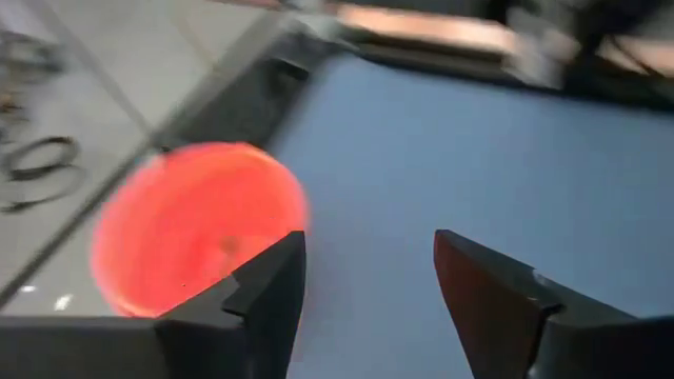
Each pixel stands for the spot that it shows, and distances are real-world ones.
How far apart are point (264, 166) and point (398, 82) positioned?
0.302 meters

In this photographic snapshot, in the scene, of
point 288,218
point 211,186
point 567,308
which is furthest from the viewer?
point 211,186

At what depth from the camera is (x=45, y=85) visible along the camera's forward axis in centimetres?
209.4

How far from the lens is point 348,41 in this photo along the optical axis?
56.9 cm

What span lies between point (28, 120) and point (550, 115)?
250.7 centimetres

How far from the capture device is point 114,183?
157.8 centimetres

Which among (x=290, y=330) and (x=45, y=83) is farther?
(x=45, y=83)

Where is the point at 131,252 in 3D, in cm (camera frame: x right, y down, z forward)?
(-16.2, 4.6, 26.4)

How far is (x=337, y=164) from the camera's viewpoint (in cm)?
42.4

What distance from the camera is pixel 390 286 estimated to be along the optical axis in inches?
12.94

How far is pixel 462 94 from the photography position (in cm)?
48.7

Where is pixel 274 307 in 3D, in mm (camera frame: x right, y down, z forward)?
(-14, 25, 73)

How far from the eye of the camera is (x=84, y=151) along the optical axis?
1.722 metres

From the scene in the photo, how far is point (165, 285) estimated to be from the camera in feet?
0.907

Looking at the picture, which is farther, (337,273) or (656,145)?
(656,145)

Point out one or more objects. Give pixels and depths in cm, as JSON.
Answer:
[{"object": "orange bucket", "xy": [200, 232], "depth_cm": 32.6}]

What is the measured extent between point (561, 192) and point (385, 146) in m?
0.206

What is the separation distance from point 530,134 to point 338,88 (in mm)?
269
